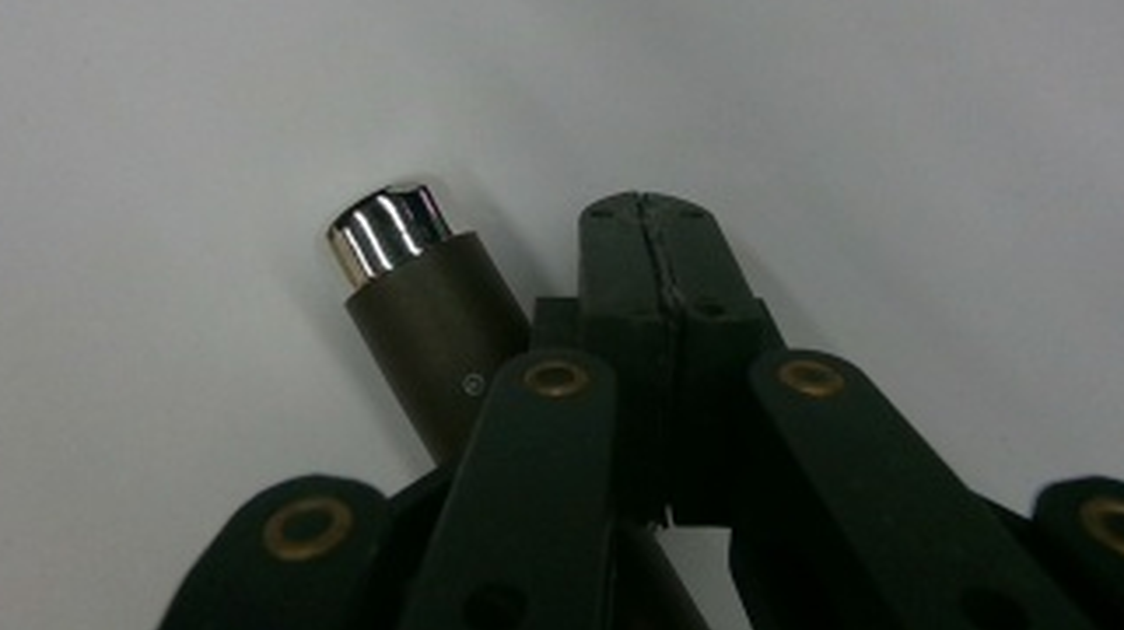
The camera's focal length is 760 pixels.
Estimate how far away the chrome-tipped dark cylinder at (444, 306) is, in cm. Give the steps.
Actual size ≈ 1.7 cm
Edge pixels: (372, 349), (499, 275)
Apparent size = √((499 − 372)² + (349 − 275)²) = 147 px
Depth = focal length × actual size / apparent size = 760 × 1.7 / 147 = 8.8 cm
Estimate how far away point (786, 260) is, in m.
0.117
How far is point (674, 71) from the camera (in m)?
0.122
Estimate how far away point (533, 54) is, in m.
0.120
